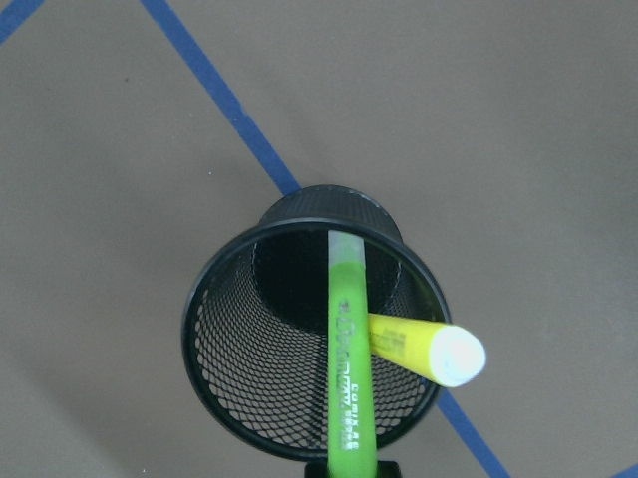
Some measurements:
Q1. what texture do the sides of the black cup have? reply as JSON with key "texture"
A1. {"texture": "mesh"}

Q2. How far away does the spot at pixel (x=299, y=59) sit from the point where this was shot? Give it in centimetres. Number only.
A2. 22

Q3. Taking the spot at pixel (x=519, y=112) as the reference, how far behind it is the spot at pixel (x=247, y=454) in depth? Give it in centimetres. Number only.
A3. 6

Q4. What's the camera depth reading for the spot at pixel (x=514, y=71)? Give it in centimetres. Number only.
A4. 22

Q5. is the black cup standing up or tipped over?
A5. standing up

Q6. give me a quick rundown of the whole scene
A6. A black mesh cup sits on a grey surface marked with blue lines, seen from above. A yellow pen or marker leans inside it, with its end sticking out over the rim. A green pen or marker with white printing is in front of the camera, over the cup, with a dark gripper part at the bottom edge.

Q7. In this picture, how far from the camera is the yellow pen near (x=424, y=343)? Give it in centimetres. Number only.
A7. 12

